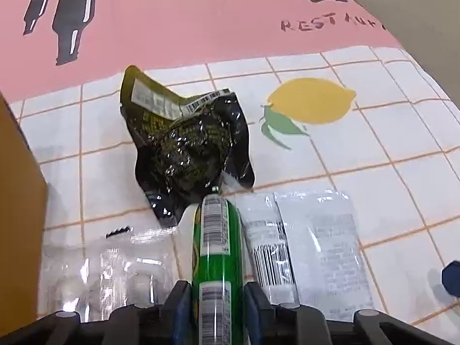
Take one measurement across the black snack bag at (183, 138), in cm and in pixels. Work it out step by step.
Physical size ≈ 6.0 cm
Opposite edges: (137, 149), (246, 124)
Apparent size = √((246 - 137)² + (149 - 124)²) = 112 px
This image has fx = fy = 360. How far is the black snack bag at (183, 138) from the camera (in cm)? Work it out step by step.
Distance = focal length × physical size / apparent size = 360 × 6.0 / 112 = 19.3 cm
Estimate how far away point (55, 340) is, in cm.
7.7
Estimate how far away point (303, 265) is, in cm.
17.1
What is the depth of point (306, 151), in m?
0.22
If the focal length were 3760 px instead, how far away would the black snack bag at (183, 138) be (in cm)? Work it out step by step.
Distance = focal length × physical size / apparent size = 3760 × 6.0 / 112 = 201.4 cm
